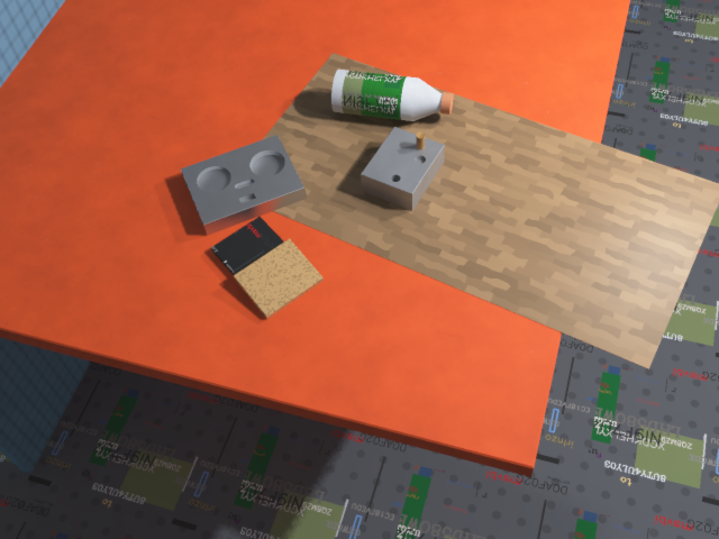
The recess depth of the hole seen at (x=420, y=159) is 0.5cm.
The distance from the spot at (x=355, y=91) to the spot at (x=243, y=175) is 19.9cm.
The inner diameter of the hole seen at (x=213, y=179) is 4.7cm.
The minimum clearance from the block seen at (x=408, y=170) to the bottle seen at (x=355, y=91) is 3.0cm.
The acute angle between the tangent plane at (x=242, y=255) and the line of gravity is 90 deg.
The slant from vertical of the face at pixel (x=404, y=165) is 90 deg.
